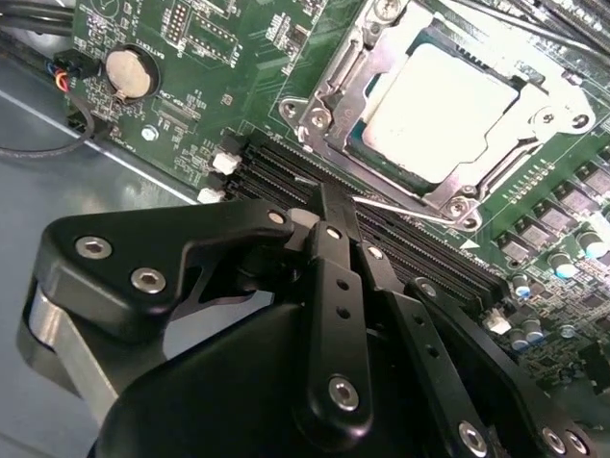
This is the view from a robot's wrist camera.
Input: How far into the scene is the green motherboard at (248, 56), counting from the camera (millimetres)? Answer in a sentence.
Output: Relative to the camera, the green motherboard at (248, 56) sits at a depth of 151 mm.
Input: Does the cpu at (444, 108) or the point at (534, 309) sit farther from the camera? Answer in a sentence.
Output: Between the cpu at (444, 108) and the point at (534, 309), the one lying at greater depth is the point at (534, 309).
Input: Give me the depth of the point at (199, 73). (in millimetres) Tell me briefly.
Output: The point at (199, 73) is at a depth of 159 mm.
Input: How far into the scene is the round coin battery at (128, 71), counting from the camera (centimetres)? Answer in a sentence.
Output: The round coin battery at (128, 71) is at a depth of 16 cm.
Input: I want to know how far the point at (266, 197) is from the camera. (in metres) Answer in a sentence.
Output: In this image, the depth of the point at (266, 197) is roughly 0.18 m.
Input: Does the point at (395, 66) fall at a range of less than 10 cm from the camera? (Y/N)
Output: N.
